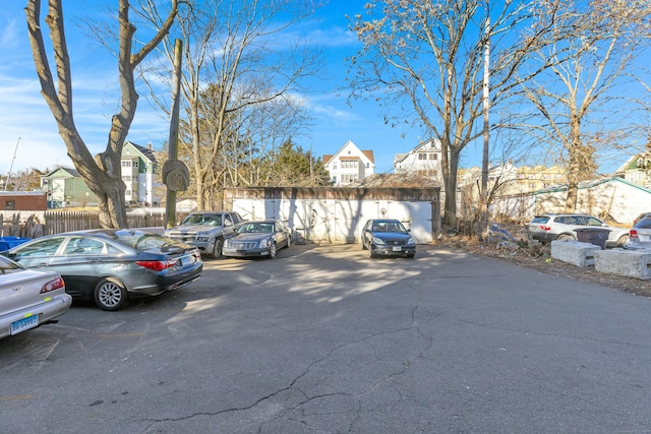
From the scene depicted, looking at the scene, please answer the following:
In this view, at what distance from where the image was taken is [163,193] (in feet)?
164

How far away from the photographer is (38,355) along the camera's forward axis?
4.72 metres

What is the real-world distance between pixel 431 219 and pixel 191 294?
15144 millimetres

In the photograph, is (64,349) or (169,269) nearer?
(64,349)

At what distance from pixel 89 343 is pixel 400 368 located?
4117 mm

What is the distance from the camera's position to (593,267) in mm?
11312

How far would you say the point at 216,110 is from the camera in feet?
86.7

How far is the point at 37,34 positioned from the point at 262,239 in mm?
8860

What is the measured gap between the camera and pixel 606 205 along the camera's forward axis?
28594mm

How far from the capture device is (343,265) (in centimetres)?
1242

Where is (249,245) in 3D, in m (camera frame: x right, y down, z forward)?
(-2.69, 1.01, 13.56)

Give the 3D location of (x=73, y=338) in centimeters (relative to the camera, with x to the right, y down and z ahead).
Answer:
(-350, 170, 532)

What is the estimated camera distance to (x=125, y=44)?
41.2ft

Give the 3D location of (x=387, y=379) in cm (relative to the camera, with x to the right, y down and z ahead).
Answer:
(62, 164, 386)

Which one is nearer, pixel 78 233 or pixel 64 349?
pixel 64 349

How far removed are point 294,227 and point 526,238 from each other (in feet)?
37.1

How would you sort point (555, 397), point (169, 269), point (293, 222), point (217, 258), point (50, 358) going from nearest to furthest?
point (555, 397), point (50, 358), point (169, 269), point (217, 258), point (293, 222)

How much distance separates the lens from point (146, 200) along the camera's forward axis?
64375mm

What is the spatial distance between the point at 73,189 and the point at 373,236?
65.0 m

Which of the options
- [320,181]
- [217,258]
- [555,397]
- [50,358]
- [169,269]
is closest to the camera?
[555,397]

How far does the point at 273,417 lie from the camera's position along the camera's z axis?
3.17m

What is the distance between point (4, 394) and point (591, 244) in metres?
14.2

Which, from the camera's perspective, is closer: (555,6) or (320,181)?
(555,6)
